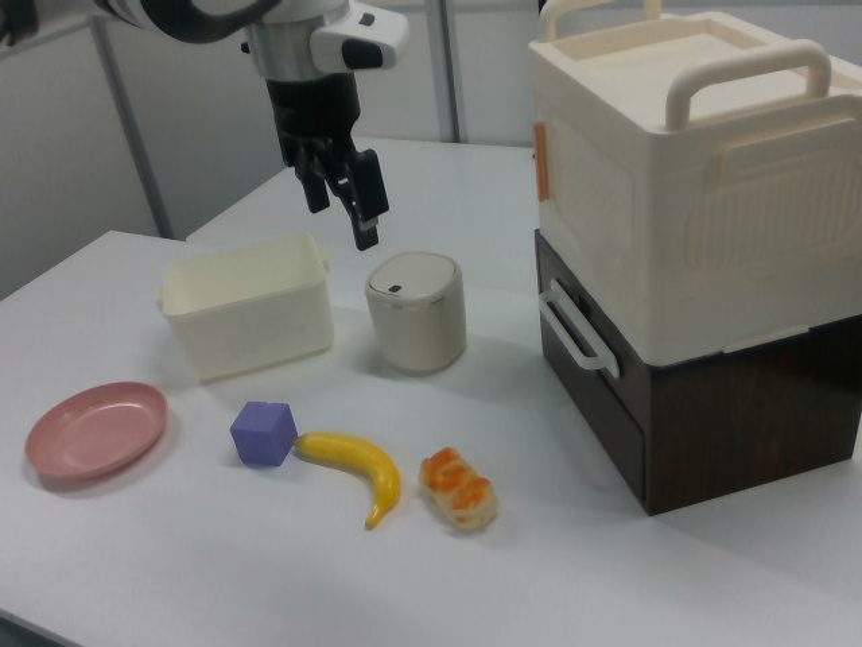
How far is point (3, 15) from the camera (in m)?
0.579
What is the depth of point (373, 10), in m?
0.673
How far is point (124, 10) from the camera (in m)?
0.581
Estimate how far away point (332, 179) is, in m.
0.725
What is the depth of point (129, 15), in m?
0.584
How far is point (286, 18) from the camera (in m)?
0.626
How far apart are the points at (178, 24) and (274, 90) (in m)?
0.131
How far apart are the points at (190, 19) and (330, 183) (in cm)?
20.5
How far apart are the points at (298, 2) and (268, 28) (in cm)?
3.2
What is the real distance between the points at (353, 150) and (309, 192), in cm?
11.8
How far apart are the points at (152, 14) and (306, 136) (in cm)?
17.3
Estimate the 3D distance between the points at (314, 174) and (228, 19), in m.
0.245
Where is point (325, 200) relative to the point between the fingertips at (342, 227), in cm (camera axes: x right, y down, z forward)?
-2.1, -3.0, 2.6
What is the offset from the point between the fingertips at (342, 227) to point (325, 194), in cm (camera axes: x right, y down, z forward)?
-2.0, -3.5, 2.3
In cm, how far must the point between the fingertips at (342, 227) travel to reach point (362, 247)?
5.0
